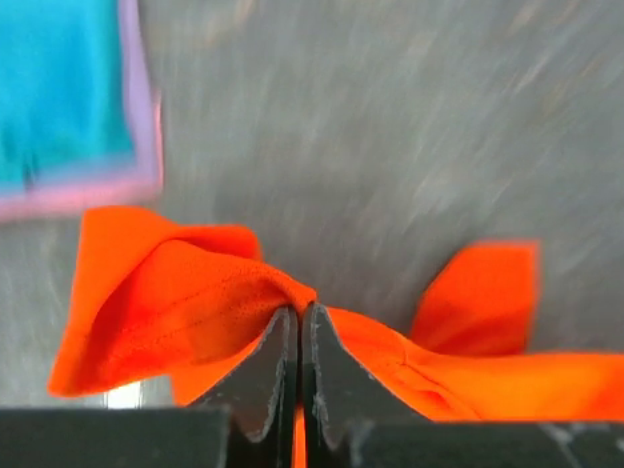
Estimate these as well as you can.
Input: Please tell me the depth of point column 352, row 383 as seen from the camera.
Output: ~3.4 inches.
Input: In terms of distance to the camera, which is greater: point column 520, row 120 or point column 255, row 383?
Output: Point column 520, row 120.
Input: What's the camera's distance to point column 580, row 392?
Output: ~12.9 inches.
Input: How far is point column 619, row 94 to point column 352, row 383?
Output: ~22.2 inches.
Input: Can you tell how far point column 496, row 246 is from the camera?
Output: ~18.4 inches.
Input: Does point column 619, row 94 appear deeper in the image than point column 210, row 154? Return a boolean.
Output: True
